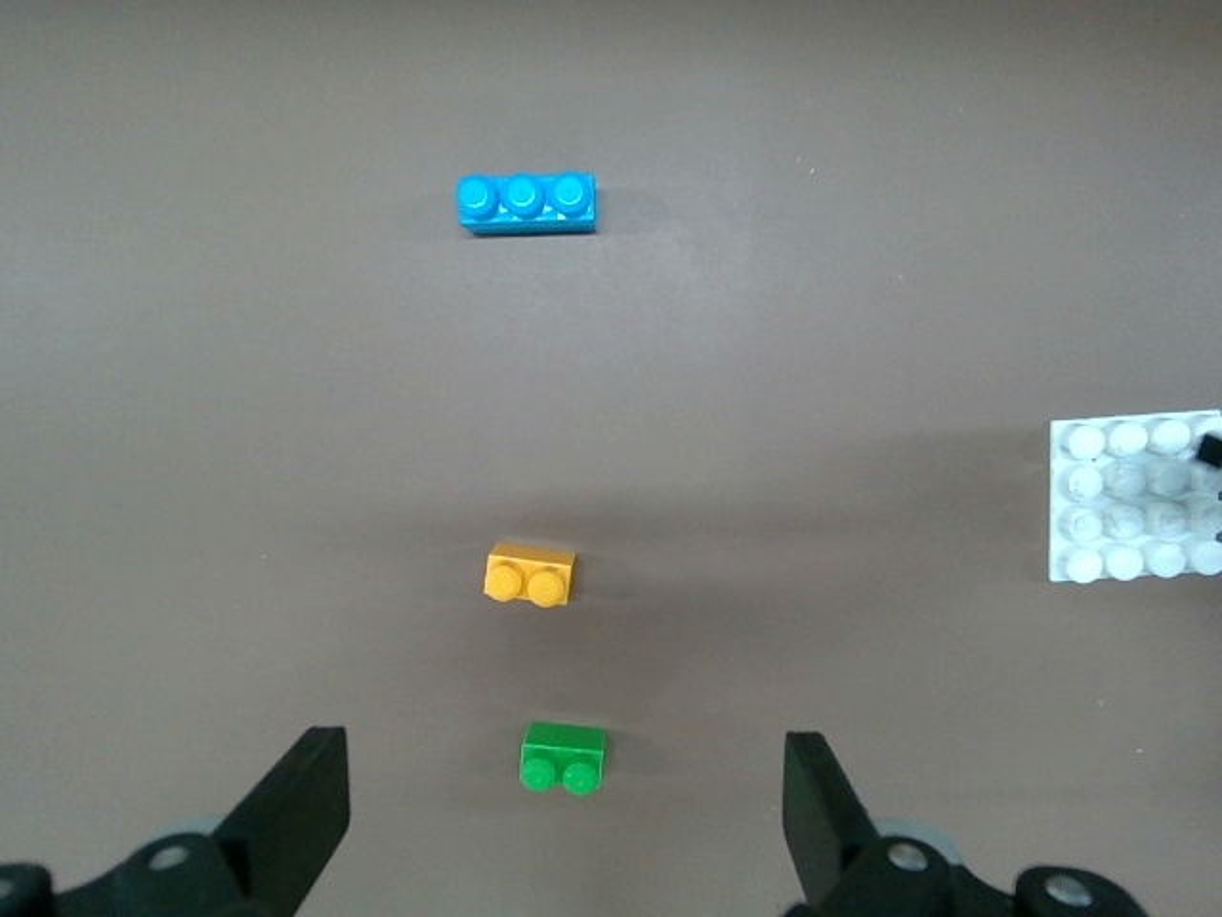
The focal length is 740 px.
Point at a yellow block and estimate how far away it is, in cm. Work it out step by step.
Location: (537, 574)
Endpoints: (487, 569), (569, 581)
Size in the image = √((569 - 487)² + (581 - 569)²) = 83 px
True size ≈ 6.0 cm
Depth = focal length × true size / size in the image = 740 × 6.0 / 83 = 53.5 cm
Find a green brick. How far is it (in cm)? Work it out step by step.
Location: (562, 753)
Endpoints: (523, 755), (602, 762)
Size in the image = √((602 - 523)² + (762 - 755)²) = 79 px
True size ≈ 6.1 cm
Depth = focal length × true size / size in the image = 740 × 6.1 / 79 = 57.1 cm
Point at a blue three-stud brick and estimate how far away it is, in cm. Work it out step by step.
Location: (520, 205)
Endpoints: (457, 205), (594, 202)
Size in the image = √((594 - 457)² + (205 - 202)²) = 137 px
True size ≈ 9.4 cm
Depth = focal length × true size / size in the image = 740 × 9.4 / 137 = 50.8 cm
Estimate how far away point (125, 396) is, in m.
0.57
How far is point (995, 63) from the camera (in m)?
0.53
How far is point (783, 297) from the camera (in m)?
0.55
